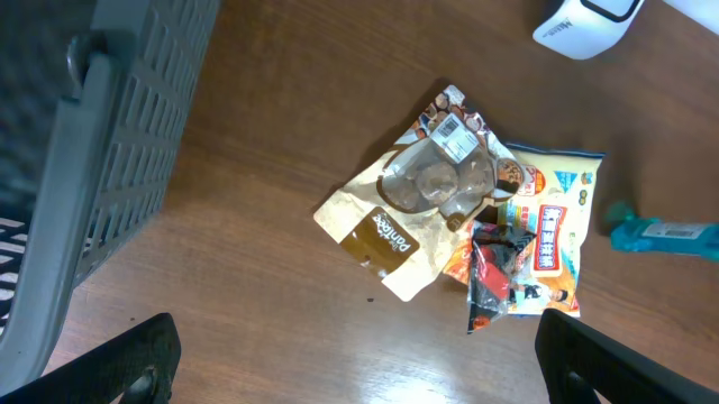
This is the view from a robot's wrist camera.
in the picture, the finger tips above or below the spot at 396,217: below
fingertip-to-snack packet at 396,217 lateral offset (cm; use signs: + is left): -3.9
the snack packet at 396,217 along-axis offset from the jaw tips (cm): 29.7
